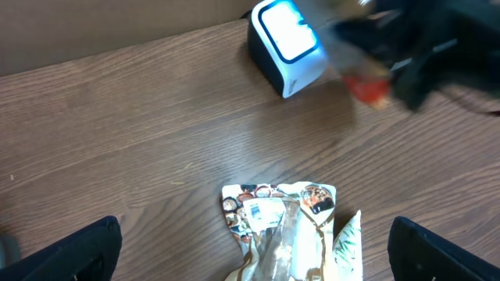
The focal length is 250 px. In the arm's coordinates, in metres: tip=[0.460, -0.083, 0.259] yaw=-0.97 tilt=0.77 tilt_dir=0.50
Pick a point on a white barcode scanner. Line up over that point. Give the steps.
White barcode scanner: pixel (287, 53)
Where the gripper would land: (231, 225)
Gap right in the picture ≈ 0.067 m
Gap up in the picture ≈ 0.225 m
Picture right, in the arm's axes = (cos(yaw), sin(yaw)) = (cos(-0.97), sin(-0.97)) = (0.565, -0.825)
Picture up, in the arm's axes = (-sin(yaw), cos(yaw)) = (0.825, 0.565)
Move = gap right × picture right + gap up × picture up = 0.067 × (0.565, -0.825) + 0.225 × (0.825, 0.565) = (0.223, 0.072) m
New position = tip + move = (0.460, -0.083) + (0.223, 0.072) = (0.683, -0.011) m
Distance to move = √(0.223² + 0.072²) = 0.234 m
Already lined up (within 0.02 m)? 0.234 ≥ 0.02, so no
